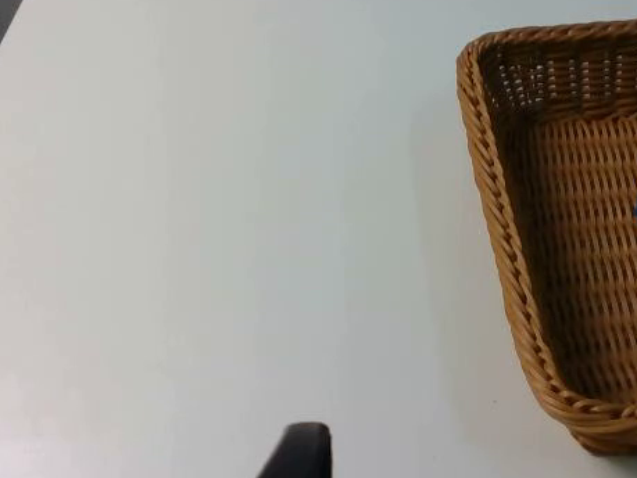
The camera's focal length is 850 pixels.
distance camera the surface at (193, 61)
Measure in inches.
~27.0 inches.
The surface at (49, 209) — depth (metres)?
~0.585 metres.
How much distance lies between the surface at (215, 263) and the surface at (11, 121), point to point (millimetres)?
~226 millimetres.
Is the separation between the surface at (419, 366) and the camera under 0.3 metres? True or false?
False.
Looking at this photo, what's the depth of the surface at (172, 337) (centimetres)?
~50.3 centimetres.
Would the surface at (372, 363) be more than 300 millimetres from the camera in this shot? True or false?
True.
